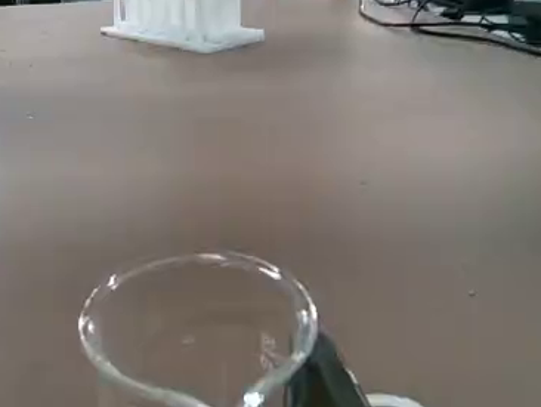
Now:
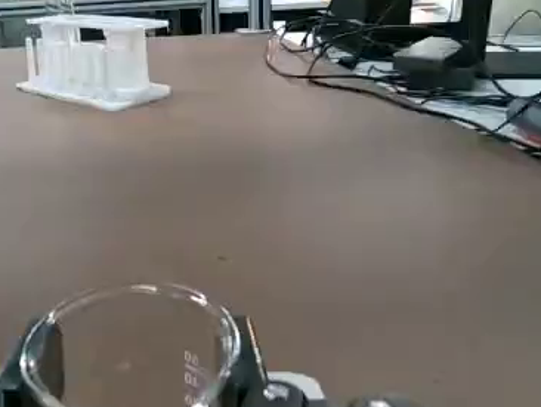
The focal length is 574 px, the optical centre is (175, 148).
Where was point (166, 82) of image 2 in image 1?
[259, 27]
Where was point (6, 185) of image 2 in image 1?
[107, 113]
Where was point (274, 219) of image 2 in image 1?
[413, 150]
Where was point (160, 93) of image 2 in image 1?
[254, 38]
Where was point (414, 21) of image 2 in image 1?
out of view
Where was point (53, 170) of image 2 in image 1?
[154, 102]
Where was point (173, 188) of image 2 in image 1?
[290, 120]
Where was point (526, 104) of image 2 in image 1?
out of view
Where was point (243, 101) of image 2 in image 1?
[345, 46]
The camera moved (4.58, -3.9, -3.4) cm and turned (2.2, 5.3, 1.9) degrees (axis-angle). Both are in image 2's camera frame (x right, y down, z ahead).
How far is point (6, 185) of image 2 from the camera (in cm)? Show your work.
In image 1: (107, 113)
Lens distortion: small
Corrected for the turn = (107, 113) rotated by (-2.2, -5.3, -1.9) degrees = (52, 138)
Shift in y = 138 - 185 = -47 px
Pixels from centre = 138 - 148 = -10 px
Depth = (focal length · move down - pixels from centre · move ahead) / shift = (574 · (-3.9) - (-10) · (-3.4)) / (-47) = (-2238.6 - 34) / (-47) = -2272.6 / (-47) = 48.4 cm
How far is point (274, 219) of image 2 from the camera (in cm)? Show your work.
In image 1: (413, 150)
Lens distortion: small
Corrected for the turn = (413, 150) rotated by (-2.2, -5.3, -1.9) degrees = (353, 165)
Shift in x = 353 - 274 = 79 px
Pixels from centre = 353 - 175 = 178 px
Depth = (focal length · move right - pixels from centre · move ahead) / shift = (574 · 4.58 - 178 · (-3.4)) / 79 = (2628.92 - (-605.2)) / 79 = 3234.12 / 79 = 40.9 cm
